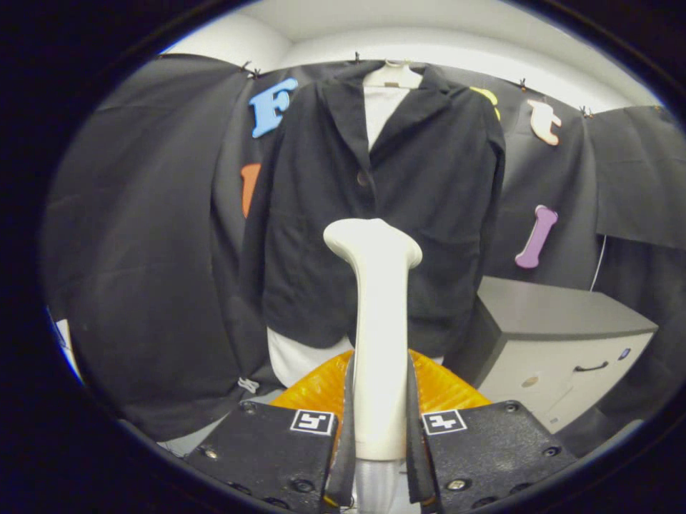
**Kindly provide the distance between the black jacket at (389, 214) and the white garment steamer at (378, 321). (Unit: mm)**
About 246 mm

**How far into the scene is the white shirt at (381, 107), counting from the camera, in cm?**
About 32.8 cm

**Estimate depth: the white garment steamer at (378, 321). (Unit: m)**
About 0.127 m

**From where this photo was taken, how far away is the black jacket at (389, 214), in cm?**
About 33.9 cm

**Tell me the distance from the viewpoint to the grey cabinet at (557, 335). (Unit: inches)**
About 8.6 in

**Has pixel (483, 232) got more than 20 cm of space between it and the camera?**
Yes

